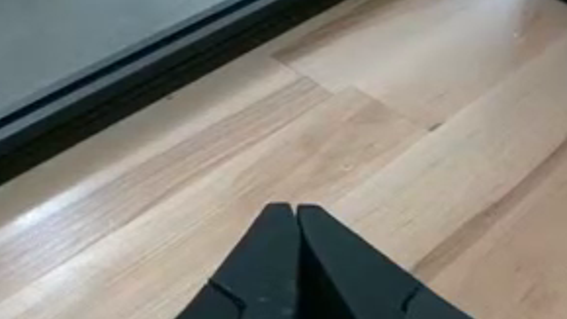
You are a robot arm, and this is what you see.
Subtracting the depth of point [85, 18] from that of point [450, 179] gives -184.9cm.
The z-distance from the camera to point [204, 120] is 26.8cm.
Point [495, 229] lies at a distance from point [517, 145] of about 4.4cm.
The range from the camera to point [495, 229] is 21.8cm.
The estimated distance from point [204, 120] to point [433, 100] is 9.6cm.
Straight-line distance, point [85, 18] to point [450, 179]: 204.8cm.
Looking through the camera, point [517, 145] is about 24.6cm away.
